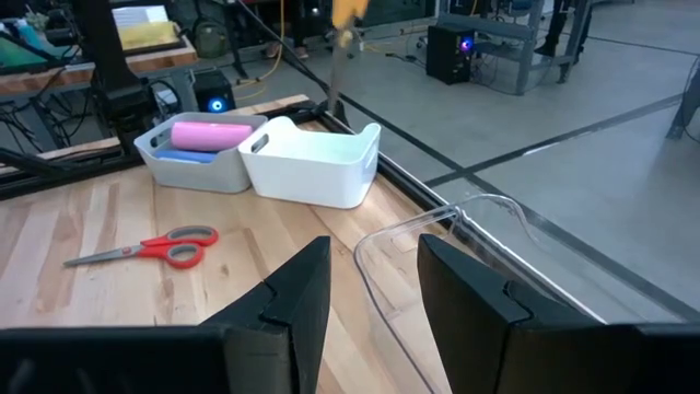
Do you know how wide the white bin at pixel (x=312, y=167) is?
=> 19.6 cm
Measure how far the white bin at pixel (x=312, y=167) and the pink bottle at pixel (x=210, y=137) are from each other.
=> 23.3 cm
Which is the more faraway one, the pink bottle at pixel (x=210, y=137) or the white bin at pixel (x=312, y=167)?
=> the pink bottle
